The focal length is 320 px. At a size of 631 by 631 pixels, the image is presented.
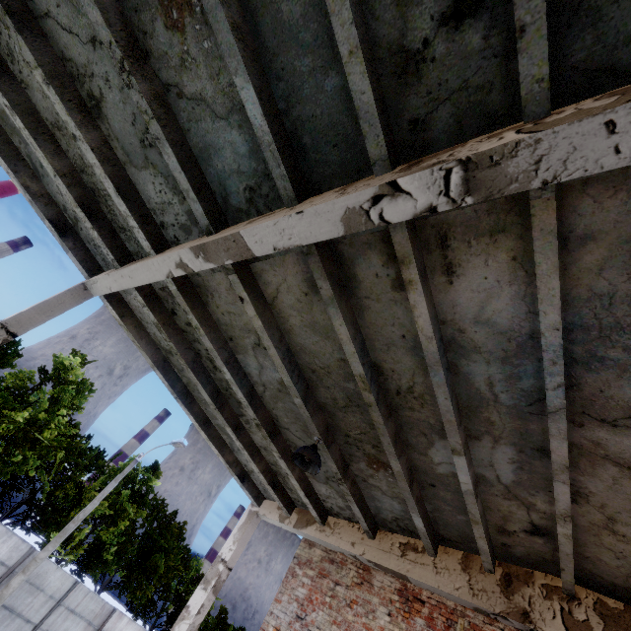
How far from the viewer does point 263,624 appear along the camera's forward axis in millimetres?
6902

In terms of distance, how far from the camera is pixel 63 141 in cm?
450

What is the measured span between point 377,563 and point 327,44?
27.4ft

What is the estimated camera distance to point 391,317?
390 centimetres

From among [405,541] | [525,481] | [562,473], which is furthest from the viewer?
[405,541]

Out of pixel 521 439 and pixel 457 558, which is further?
pixel 457 558

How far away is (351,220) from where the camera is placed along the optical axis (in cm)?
258

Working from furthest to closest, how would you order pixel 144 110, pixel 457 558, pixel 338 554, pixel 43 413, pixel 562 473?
pixel 43 413
pixel 338 554
pixel 457 558
pixel 562 473
pixel 144 110

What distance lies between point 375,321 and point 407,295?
583mm

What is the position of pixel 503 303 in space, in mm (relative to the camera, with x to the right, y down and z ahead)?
(1943, -127, 3264)

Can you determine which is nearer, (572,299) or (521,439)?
(572,299)

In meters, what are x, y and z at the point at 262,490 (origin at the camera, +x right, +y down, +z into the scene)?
(-1.43, 4.73, 8.53)

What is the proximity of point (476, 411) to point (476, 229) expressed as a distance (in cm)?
247

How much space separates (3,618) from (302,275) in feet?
70.1

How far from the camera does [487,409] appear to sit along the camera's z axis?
408 cm

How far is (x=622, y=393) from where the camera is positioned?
3.20 meters

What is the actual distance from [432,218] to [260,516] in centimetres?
869

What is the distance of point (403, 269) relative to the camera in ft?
10.5

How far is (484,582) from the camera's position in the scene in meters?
5.59

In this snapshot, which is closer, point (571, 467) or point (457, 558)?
point (571, 467)

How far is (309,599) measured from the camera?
6.98 meters

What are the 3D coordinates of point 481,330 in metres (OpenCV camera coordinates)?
(1.86, 0.17, 3.52)

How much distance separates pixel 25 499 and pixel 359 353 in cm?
2426
